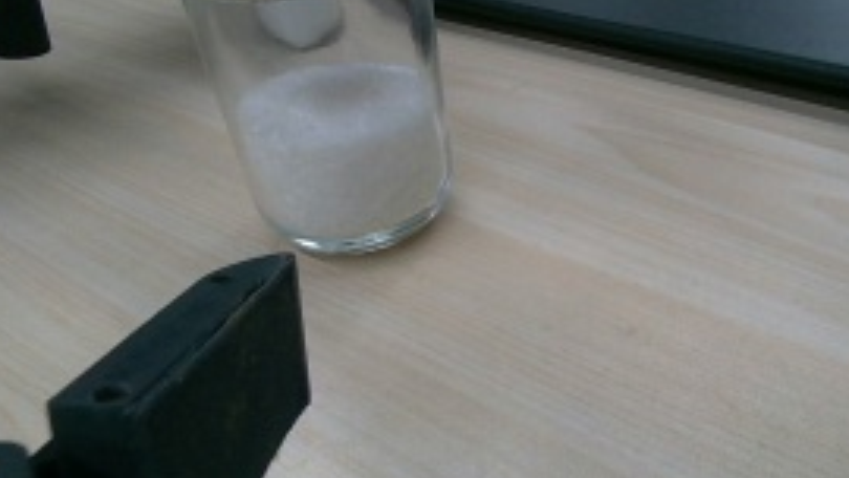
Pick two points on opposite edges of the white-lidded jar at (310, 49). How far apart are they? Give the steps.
Physical span ≈ 5.5 cm
Endpoints: (205, 62), (433, 34)
Apparent span = √((433 − 205)² + (62 − 34)²) = 230 px
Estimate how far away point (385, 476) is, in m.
0.14
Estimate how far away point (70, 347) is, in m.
0.18
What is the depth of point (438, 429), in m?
0.15
